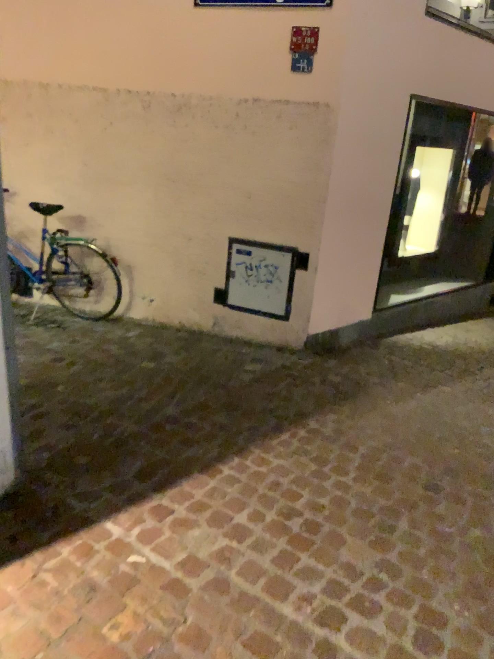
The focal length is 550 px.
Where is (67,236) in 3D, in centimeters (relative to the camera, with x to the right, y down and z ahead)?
(-145, -69, 446)

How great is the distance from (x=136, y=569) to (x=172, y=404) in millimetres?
1287

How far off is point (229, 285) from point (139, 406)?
143 cm

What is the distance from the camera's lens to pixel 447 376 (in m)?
3.87

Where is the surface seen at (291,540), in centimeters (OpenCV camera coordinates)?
(16, 80, 201)

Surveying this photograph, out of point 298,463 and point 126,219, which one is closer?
point 298,463

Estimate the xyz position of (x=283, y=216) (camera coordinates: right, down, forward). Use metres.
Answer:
(0.26, -0.74, 3.81)

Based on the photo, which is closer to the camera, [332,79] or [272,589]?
[272,589]

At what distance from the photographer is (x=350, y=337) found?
4309mm

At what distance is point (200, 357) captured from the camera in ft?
12.4

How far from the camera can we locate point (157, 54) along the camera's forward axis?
12.6 feet

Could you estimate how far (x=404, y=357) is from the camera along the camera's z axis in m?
4.16

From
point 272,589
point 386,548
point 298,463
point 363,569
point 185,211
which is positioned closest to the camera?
point 272,589

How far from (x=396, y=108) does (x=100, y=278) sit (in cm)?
261

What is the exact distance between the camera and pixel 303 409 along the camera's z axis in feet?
10.2

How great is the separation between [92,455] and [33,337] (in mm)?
1899

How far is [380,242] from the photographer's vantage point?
425 cm

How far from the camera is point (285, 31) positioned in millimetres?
3480

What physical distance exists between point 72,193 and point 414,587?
3818 millimetres

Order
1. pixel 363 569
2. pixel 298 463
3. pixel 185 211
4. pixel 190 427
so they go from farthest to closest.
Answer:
pixel 185 211
pixel 190 427
pixel 298 463
pixel 363 569

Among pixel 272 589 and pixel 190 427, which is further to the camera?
pixel 190 427

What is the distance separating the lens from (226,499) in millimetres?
2221

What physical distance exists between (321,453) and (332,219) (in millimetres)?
1739
